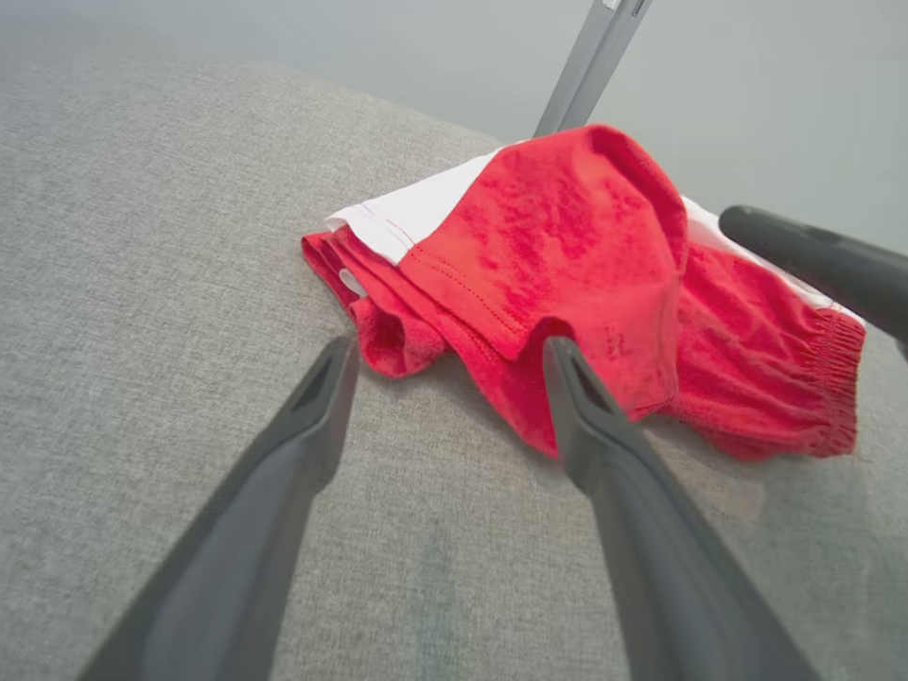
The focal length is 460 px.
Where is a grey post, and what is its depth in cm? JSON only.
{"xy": [619, 25], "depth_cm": 61.9}
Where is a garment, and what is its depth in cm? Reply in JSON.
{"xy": [544, 242], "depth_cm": 18.8}
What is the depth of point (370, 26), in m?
0.624
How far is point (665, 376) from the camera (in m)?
0.173
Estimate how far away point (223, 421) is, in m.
0.148
